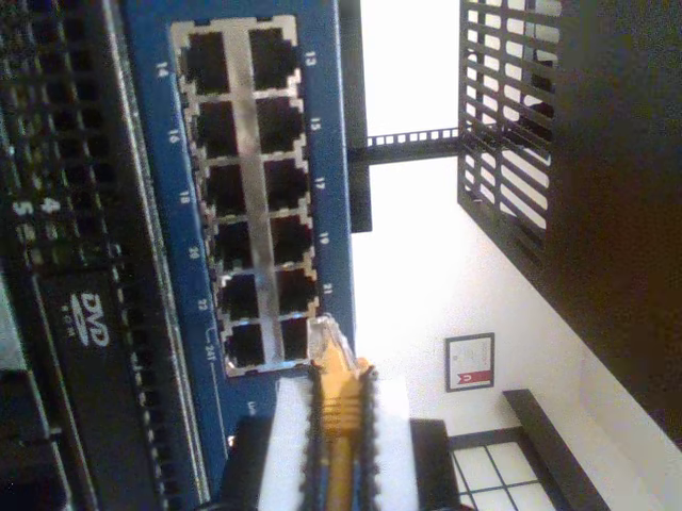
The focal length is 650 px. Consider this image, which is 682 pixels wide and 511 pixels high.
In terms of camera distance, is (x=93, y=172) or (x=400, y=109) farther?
(x=400, y=109)

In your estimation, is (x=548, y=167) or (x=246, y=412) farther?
(x=548, y=167)

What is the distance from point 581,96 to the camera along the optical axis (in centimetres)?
35.0

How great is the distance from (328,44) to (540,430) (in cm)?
289.0

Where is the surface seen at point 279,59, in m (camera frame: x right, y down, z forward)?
(-0.015, -0.042, 0.142)

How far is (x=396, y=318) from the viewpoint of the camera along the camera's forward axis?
107.84 inches

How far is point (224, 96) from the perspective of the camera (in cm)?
14.2

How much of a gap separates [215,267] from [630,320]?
24.1 cm

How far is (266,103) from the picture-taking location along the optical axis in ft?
0.479

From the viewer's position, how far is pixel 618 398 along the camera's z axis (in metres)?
2.712

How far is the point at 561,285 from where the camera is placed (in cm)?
39.7

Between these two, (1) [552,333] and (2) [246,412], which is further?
(1) [552,333]

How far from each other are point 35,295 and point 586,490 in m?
2.804

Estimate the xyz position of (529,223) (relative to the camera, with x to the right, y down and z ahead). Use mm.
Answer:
(121, -20, 438)

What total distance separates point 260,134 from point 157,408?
0.232 feet

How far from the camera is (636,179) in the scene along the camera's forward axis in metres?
0.306

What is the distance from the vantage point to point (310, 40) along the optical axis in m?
0.141

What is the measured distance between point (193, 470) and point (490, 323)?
2.687m

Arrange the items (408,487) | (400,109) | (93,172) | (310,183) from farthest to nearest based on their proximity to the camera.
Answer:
(400,109) → (310,183) → (93,172) → (408,487)

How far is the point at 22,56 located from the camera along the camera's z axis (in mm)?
122

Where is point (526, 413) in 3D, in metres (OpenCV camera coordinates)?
(0.777, 0.700, 2.847)

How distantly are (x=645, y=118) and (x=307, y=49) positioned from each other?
20.9 cm

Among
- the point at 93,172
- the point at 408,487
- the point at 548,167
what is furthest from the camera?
the point at 548,167
